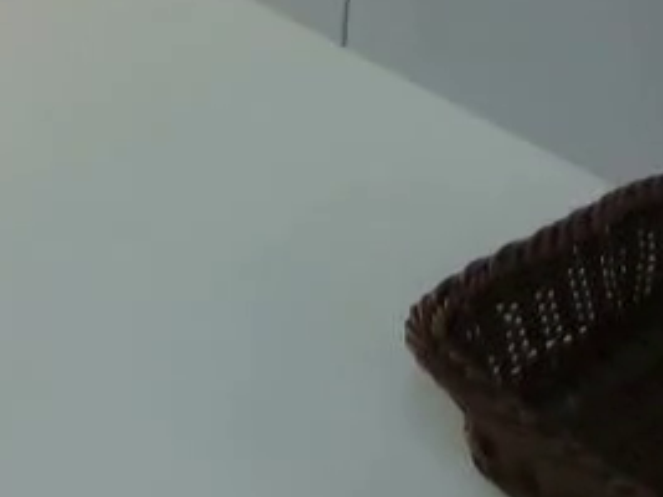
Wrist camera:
(1) the camera and pixel (333, 190) more than 20 inches apart? True or false?
Solution: True.
(2) Distance of pixel (281, 421) from the lens in inches?
Solution: 26.3 inches.
(3) Of pixel (468, 371) and pixel (68, 175), which sits deeper in the scene?
Solution: Pixel (68, 175).
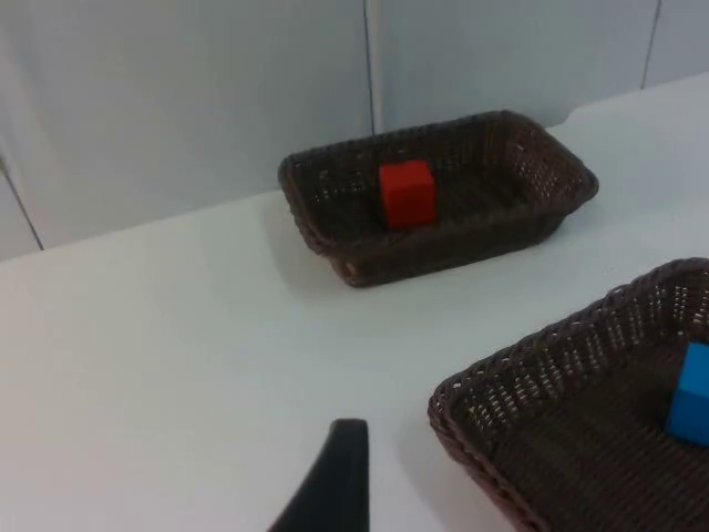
(4) the camera and pixel (89, 249) more than 20 inches apart? True or false?
Solution: True.
(5) Distance of pixel (218, 319) from the lens in inches?
Solution: 25.5 inches.
(6) Of pixel (412, 435) and pixel (350, 270), which sits deeper in the scene?
Solution: Pixel (350, 270).
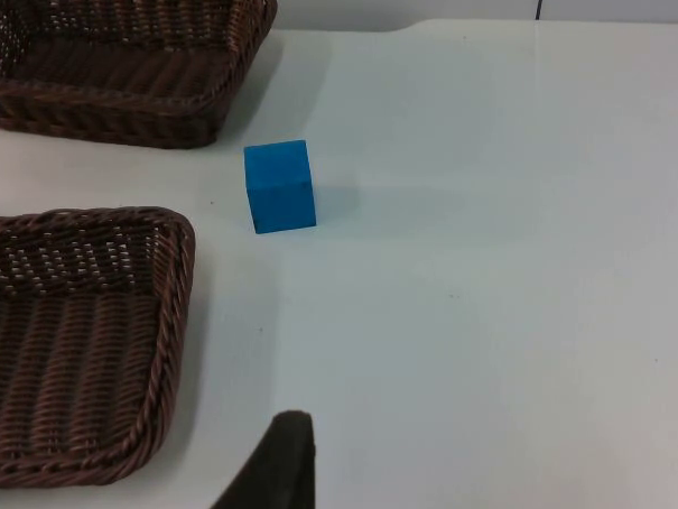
(7) the camera and pixel (163, 187) more than 40 inches apart? True or false?
Solution: False.
(8) Distance of pixel (577, 503) from the lens in inches?
Solution: 15.1 inches.
(9) Of pixel (263, 17) and pixel (443, 285), which sits deeper in the scene?
Solution: Pixel (263, 17).
